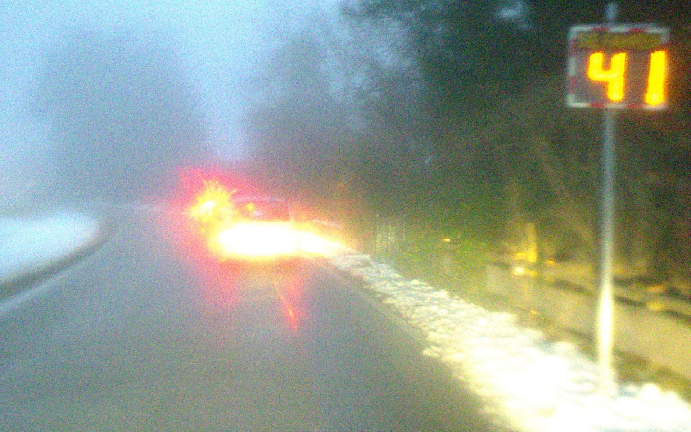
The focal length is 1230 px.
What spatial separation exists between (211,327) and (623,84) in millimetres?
7006

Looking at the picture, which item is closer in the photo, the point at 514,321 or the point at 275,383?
the point at 275,383

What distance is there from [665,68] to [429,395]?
3.10 m

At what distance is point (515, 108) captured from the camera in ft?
36.9

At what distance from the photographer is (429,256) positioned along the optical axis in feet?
68.4

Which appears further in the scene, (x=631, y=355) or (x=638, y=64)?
(x=631, y=355)

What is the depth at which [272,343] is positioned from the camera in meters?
12.7

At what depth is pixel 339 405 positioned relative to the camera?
8904mm

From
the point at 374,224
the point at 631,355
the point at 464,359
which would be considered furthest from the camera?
the point at 374,224

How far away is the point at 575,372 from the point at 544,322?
3445 mm

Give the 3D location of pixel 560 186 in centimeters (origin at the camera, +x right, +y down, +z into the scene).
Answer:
(195, -23, 1106)

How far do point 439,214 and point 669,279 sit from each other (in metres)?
9.22

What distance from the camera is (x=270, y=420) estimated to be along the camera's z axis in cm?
841

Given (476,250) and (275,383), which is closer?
(275,383)

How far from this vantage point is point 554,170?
12.3 metres

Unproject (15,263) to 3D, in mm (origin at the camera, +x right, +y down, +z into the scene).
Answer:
(-5846, 919, 21976)

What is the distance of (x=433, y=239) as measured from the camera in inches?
827

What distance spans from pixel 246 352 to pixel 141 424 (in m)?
3.79

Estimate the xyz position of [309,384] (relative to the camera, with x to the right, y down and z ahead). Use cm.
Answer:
(-28, 140, 1006)

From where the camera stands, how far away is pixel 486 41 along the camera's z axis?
12.2 metres

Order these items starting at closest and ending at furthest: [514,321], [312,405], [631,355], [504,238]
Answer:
1. [312,405]
2. [631,355]
3. [514,321]
4. [504,238]

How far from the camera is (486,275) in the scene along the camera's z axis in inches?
633

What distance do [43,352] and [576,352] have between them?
4993mm
